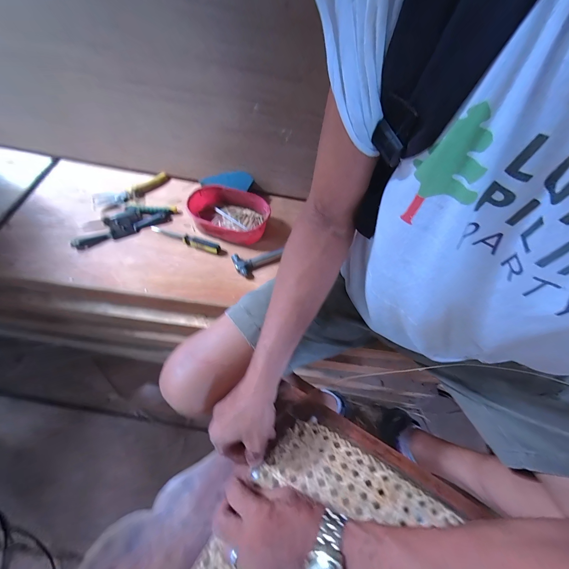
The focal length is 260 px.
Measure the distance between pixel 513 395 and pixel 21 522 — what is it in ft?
3.237

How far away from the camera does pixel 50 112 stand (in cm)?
68.8

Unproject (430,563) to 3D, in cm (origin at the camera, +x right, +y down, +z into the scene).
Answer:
(12.3, 23.4, 21.6)

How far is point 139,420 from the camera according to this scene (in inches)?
26.39

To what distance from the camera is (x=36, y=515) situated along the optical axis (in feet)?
1.840

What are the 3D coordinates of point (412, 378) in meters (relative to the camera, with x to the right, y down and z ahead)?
(0.339, 0.250, 0.683)

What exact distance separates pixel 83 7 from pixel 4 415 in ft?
2.949

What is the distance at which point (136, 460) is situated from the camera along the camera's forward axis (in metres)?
0.630

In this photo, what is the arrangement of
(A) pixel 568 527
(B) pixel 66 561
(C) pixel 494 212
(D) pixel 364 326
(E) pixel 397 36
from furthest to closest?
(B) pixel 66 561 → (D) pixel 364 326 → (A) pixel 568 527 → (C) pixel 494 212 → (E) pixel 397 36

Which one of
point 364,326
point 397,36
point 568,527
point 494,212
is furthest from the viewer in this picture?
point 364,326

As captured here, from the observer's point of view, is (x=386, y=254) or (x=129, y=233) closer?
(x=386, y=254)

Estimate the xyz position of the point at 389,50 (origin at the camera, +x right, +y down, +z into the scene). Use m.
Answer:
(0.064, -0.143, 0.157)

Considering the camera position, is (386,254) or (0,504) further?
(0,504)

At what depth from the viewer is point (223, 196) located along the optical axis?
629 mm

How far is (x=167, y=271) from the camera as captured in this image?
0.556 m

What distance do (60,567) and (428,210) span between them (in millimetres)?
913

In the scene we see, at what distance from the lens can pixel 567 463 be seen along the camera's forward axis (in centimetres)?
33.7

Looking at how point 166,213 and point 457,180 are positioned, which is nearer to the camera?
point 457,180

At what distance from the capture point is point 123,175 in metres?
0.685

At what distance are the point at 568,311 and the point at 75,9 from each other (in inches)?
33.29

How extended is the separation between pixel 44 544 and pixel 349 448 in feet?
2.295

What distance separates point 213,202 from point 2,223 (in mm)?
451

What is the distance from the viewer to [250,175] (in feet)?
2.156
